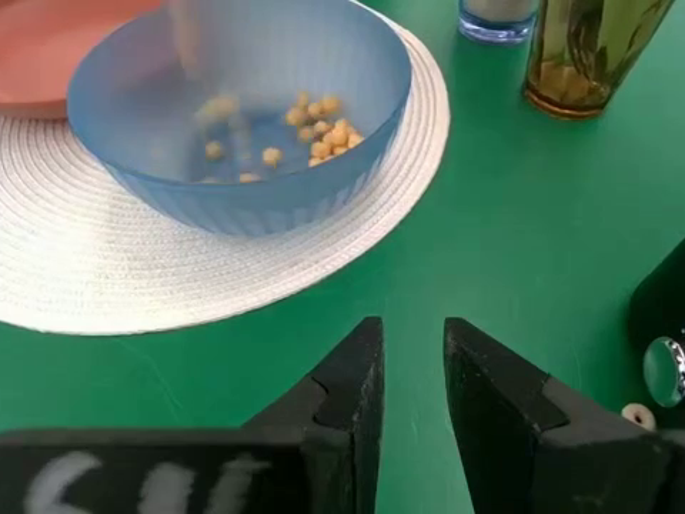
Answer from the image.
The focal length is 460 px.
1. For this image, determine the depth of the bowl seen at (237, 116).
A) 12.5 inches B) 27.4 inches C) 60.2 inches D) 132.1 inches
A) 12.5 inches
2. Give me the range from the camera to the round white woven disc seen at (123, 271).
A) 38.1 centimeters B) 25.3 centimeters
B) 25.3 centimeters
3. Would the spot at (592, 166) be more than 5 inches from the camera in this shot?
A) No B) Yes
B) Yes
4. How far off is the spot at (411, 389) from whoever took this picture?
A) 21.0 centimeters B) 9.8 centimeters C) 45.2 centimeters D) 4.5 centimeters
A) 21.0 centimeters
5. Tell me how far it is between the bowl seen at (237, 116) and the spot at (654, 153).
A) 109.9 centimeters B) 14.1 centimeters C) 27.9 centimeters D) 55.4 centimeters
C) 27.9 centimeters
